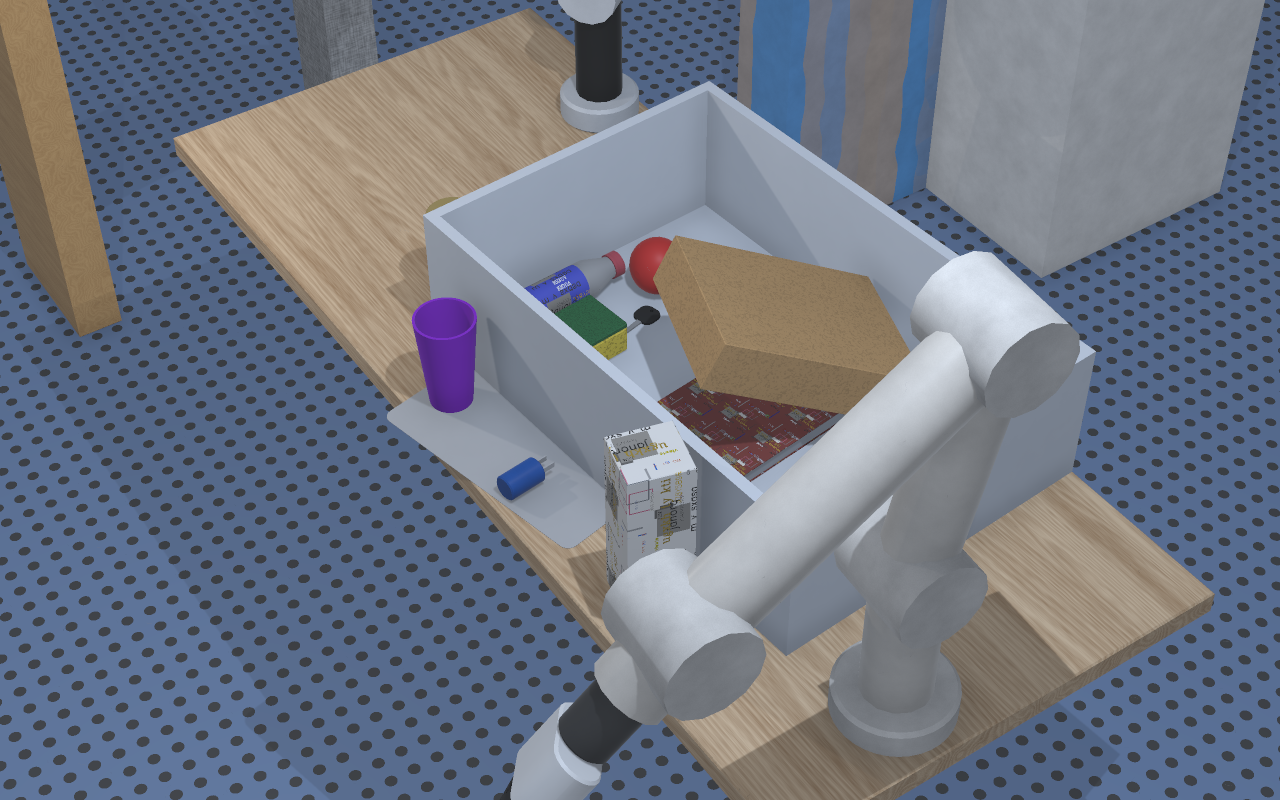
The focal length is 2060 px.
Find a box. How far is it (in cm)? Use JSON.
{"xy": [777, 326], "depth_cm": 210.9}
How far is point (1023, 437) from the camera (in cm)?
205.5
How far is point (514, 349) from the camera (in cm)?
217.9
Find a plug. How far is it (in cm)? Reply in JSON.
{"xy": [522, 477], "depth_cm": 213.0}
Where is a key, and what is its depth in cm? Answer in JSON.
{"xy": [644, 317], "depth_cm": 234.1}
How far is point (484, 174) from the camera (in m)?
2.547
